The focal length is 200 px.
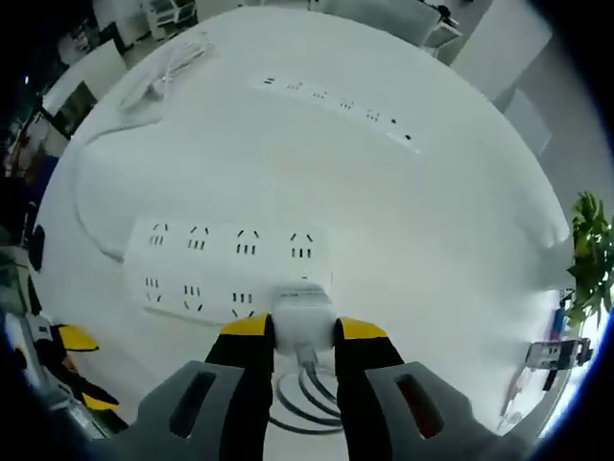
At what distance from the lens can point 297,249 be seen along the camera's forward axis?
182 millimetres

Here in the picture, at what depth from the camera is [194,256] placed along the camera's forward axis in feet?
0.522

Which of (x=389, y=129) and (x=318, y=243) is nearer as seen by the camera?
(x=318, y=243)

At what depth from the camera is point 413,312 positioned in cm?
18.2

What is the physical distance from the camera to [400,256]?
0.196 metres

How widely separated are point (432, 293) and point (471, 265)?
3.49 inches

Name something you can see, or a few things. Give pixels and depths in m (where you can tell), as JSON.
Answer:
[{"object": "wide white power strip", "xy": [230, 263], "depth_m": 0.164}, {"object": "white cable", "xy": [158, 73]}, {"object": "white desk", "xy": [460, 250], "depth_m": 0.209}, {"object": "white charger", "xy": [303, 305]}]

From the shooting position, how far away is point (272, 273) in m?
0.168

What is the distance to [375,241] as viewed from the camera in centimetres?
19.7

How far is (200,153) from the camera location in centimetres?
20.1

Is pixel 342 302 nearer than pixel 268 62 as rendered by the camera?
Yes

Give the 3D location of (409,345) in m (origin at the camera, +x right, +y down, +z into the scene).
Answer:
(0.112, 0.125, 0.172)

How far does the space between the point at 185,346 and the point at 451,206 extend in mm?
356

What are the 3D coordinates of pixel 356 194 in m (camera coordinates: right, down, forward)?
(0.054, -0.037, 0.208)

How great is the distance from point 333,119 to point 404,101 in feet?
0.541

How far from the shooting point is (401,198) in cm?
21.5

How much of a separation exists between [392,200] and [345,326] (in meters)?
0.163

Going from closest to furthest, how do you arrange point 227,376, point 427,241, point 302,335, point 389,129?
point 227,376
point 302,335
point 427,241
point 389,129
